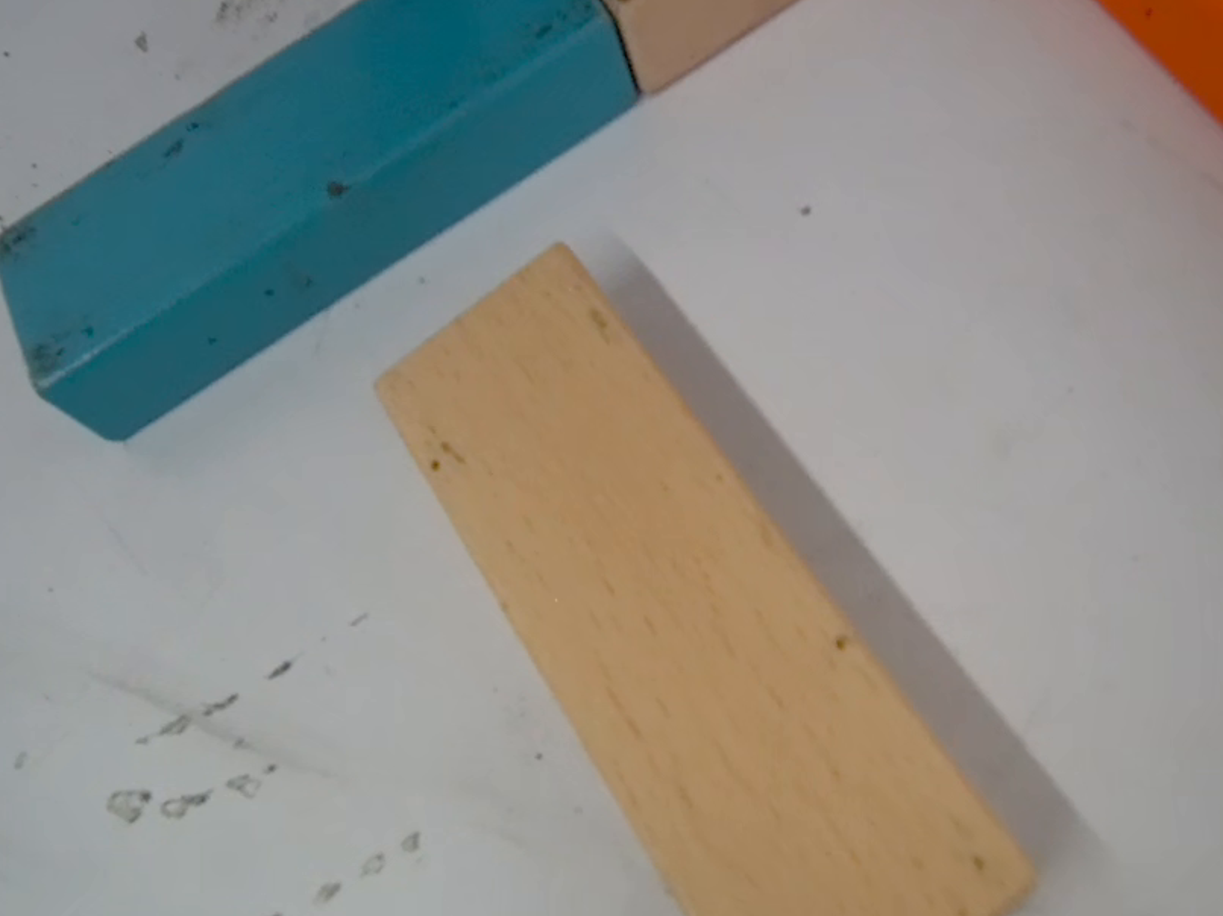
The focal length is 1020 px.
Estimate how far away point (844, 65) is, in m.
0.143
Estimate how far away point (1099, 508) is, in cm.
11.6
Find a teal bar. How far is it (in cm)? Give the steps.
Pixel: (282, 193)
Opposite edges: (241, 79), (371, 276)
Apparent span = sqrt((371 - 241)^2 + (276 - 79)^2) = 236 px
Real span ≈ 3.1 cm
Depth = focal length * real span / apparent span = 1020 * 3.1 / 236 = 13.4 cm
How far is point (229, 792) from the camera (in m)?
0.124
